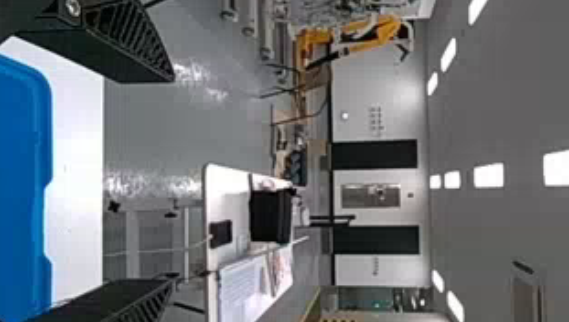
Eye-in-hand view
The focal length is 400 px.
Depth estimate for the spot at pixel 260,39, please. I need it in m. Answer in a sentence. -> From the lens, the spot at pixel 260,39 is about 4.343 meters away.
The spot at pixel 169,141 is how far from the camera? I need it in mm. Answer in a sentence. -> Relative to the camera, the spot at pixel 169,141 sits at a depth of 2427 millimeters.
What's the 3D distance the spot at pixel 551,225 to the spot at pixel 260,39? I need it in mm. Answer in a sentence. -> As the crow flies, the spot at pixel 551,225 to the spot at pixel 260,39 is 3336 millimeters.
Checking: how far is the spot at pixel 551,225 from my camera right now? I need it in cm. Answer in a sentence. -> The spot at pixel 551,225 appears at a camera distance of 315.6 centimeters.
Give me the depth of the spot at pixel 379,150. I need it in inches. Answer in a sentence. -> The spot at pixel 379,150 appears at a camera distance of 349.5 inches.
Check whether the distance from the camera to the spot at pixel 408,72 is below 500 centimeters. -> no
